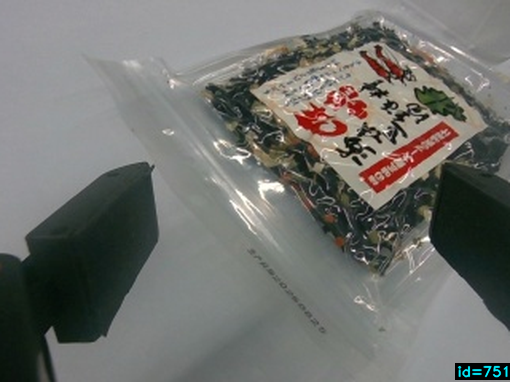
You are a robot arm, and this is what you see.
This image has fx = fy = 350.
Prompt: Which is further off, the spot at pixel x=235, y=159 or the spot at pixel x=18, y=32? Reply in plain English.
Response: The more distant is the spot at pixel x=18, y=32.

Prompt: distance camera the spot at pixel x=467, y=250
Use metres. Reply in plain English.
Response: Roughly 0.084 meters.

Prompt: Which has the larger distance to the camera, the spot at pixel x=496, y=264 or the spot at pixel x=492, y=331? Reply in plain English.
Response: The spot at pixel x=492, y=331 is the farther one.

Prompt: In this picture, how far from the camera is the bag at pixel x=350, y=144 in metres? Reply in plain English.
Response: About 0.183 meters from the camera.

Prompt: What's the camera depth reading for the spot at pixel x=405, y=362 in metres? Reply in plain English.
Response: 0.141 meters.

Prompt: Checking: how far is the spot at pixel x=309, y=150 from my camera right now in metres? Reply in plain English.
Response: Around 0.180 meters.

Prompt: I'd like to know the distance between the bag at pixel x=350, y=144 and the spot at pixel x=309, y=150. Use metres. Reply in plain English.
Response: My estimate is 0.023 meters.

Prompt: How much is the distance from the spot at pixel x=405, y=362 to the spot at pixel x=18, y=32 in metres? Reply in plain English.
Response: Looks like 0.282 meters.

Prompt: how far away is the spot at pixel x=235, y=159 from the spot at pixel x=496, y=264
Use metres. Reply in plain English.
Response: That's roughly 0.135 meters.

